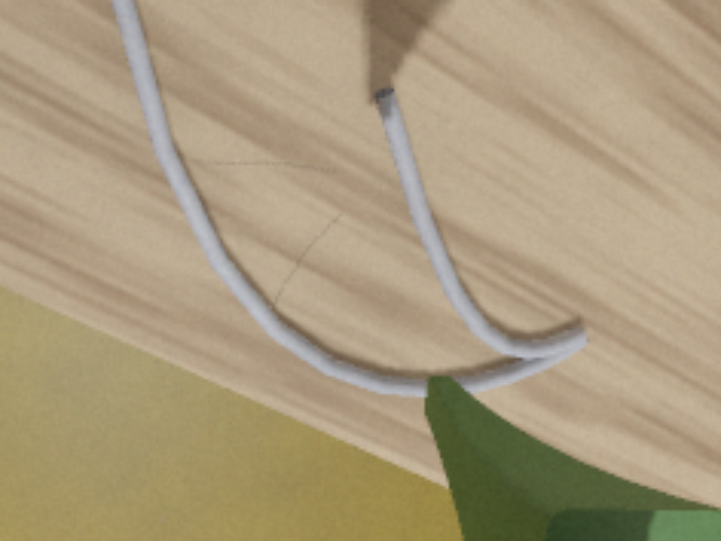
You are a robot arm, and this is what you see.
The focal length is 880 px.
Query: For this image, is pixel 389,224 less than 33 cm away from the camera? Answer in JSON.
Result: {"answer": true}
